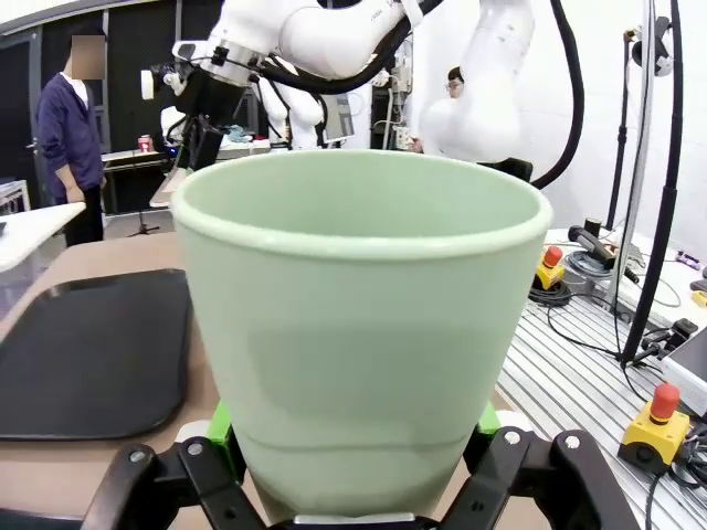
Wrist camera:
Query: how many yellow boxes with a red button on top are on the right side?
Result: two
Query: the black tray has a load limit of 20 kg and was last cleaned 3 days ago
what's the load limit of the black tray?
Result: 20 kg
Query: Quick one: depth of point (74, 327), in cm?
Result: 41.7
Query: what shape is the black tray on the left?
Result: a rectangle with rounded corners
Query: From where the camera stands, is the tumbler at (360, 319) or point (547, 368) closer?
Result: tumbler at (360, 319)
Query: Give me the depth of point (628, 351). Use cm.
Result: 51.6
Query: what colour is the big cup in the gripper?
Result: pale green
